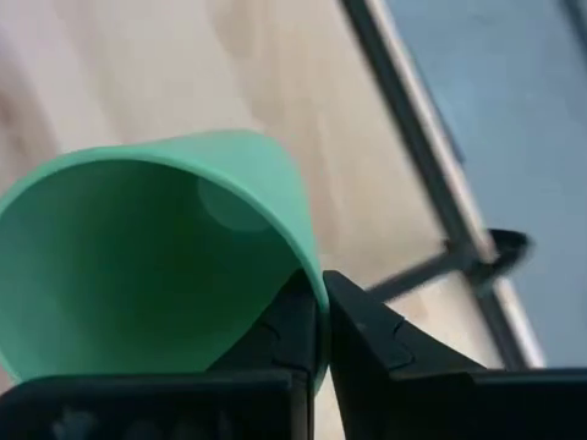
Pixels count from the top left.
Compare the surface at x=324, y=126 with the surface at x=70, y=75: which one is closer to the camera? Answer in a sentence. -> When the surface at x=324, y=126 and the surface at x=70, y=75 are compared by distance to the camera, the closer is the surface at x=324, y=126.
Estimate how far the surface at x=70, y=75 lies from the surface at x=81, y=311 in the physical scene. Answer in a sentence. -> The 3D distance between the surface at x=81, y=311 and the surface at x=70, y=75 comes to 34.4 cm.
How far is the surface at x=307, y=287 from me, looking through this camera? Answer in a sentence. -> The camera sees the surface at x=307, y=287 at a depth of 9.2 cm.
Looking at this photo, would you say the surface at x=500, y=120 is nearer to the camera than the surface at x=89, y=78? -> No.
